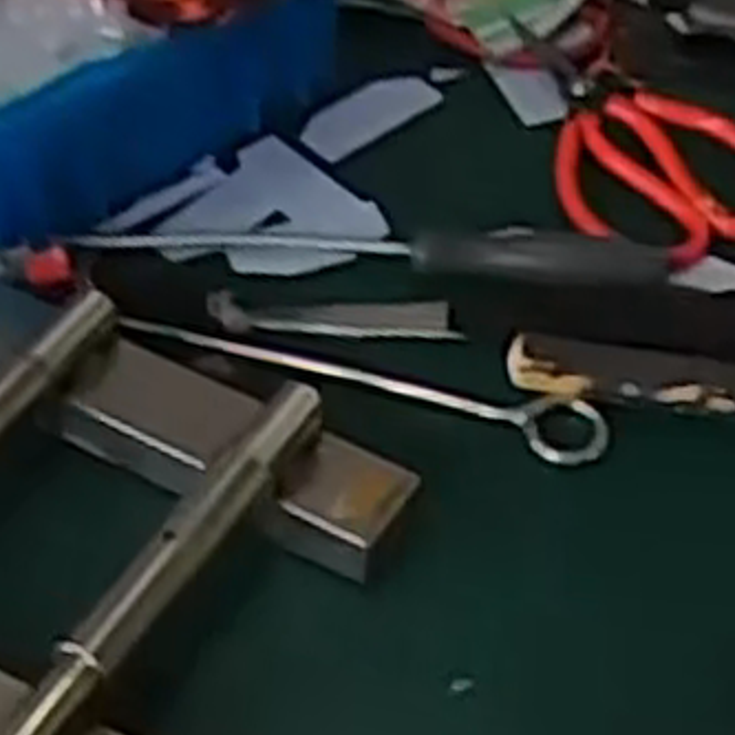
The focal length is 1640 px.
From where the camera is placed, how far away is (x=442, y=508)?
0.593 metres

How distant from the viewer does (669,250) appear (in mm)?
682

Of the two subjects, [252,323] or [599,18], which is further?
[599,18]

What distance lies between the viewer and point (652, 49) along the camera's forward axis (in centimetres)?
74.6

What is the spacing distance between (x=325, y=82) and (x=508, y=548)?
0.829 ft

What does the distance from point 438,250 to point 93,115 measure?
14.6 cm

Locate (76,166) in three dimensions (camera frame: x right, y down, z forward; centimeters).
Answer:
(-11.6, -8.0, 66.2)

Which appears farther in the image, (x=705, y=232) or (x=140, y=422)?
(x=705, y=232)

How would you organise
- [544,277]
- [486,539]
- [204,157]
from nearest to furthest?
1. [486,539]
2. [544,277]
3. [204,157]

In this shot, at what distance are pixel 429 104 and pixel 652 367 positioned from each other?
17.8 centimetres

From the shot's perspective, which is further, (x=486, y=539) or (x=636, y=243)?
(x=636, y=243)

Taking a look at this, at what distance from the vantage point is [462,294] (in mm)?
656

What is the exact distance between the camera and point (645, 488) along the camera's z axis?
60.1 cm

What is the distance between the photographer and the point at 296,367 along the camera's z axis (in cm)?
63.5

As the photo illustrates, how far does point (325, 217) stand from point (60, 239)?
0.109 metres

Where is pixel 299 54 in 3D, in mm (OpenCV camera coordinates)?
(-30, -138, 732)

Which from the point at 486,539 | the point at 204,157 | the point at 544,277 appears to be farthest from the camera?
the point at 204,157

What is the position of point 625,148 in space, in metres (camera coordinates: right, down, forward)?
(0.111, -0.093, 0.703)

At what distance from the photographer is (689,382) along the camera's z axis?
624mm

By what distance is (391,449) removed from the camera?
0.603 metres

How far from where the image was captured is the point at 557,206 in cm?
69.1

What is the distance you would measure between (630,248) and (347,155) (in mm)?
133

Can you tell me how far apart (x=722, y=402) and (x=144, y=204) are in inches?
10.10
